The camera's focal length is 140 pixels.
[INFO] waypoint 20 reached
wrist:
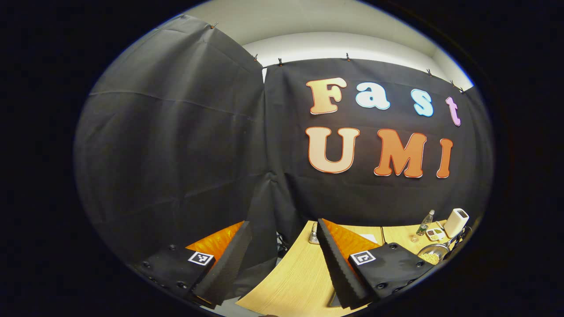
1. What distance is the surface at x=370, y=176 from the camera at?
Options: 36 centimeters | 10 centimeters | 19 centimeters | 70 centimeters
70 centimeters
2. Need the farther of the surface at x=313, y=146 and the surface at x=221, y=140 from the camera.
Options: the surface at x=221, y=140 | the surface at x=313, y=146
the surface at x=313, y=146
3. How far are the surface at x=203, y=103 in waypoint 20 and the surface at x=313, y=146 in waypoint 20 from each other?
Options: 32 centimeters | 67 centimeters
67 centimeters
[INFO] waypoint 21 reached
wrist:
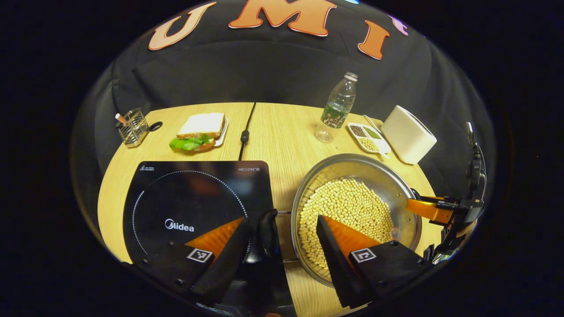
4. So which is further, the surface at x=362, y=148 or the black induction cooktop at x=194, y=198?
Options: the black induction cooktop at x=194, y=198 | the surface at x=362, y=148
the surface at x=362, y=148
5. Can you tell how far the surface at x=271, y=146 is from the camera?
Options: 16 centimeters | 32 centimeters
32 centimeters
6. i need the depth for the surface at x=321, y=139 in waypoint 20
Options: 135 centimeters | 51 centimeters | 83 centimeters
83 centimeters
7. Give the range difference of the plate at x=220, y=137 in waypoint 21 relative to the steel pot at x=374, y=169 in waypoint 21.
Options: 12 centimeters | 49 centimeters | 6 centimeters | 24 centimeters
6 centimeters
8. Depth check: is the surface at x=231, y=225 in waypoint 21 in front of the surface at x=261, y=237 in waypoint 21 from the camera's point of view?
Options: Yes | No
Yes
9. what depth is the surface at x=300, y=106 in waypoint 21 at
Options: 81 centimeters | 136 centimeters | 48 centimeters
48 centimeters
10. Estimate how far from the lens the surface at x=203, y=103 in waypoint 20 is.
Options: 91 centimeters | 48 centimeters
48 centimeters
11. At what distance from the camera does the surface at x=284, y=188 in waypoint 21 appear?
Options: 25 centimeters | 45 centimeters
25 centimeters
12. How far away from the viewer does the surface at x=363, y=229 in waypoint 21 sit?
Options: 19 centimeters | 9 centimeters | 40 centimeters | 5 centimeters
19 centimeters
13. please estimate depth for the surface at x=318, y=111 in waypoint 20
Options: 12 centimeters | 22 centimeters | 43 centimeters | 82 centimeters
82 centimeters
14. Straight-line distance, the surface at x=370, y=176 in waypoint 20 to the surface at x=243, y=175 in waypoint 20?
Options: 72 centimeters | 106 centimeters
72 centimeters
